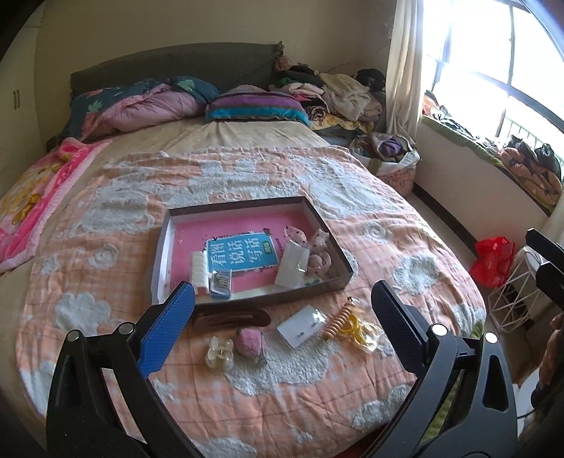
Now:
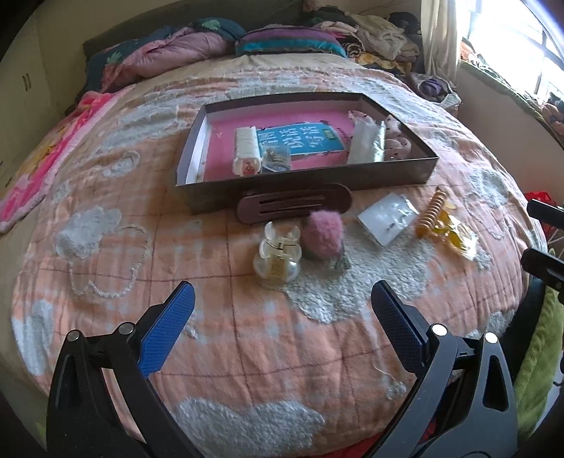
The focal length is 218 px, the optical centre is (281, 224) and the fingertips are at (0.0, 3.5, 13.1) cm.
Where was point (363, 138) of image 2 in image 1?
[290, 260]
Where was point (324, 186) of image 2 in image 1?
[252, 310]
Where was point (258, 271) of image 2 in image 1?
[208, 364]
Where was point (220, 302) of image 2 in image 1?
[186, 380]
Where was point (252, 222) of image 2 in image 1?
[204, 331]
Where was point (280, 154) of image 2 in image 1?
[224, 277]
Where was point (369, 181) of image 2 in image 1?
[290, 299]
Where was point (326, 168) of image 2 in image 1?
[253, 297]
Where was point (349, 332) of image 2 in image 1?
[266, 401]
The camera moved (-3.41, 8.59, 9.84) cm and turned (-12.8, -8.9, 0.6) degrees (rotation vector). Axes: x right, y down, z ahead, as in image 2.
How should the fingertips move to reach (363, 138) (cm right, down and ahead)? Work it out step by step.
Match in image 1: (290, 260)
Lens distortion: too large to triangulate
Depth ≈ 24.1 cm
Right of the camera ≈ 10.2 cm
Down from the camera ≈ -10.6 cm
Offset = (right, down, depth) - fingertips = (10.2, -10.6, 24.1) - (0.0, 3.5, 13.1) = (10.2, -14.1, 11.0) cm
Would closing now pinch that exact spot? no
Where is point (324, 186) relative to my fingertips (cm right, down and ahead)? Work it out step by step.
Match in image 1: (252, 310)
Lens distortion: too large to triangulate
Depth ≈ 19.6 cm
Right of the camera ≈ 4.0 cm
Down from the camera ≈ -3.5 cm
Offset = (right, down, depth) - fingertips = (4.0, -3.5, 19.6) - (0.0, 3.5, 13.1) = (4.0, -7.0, 6.5) cm
Would closing now pinch that exact spot? no
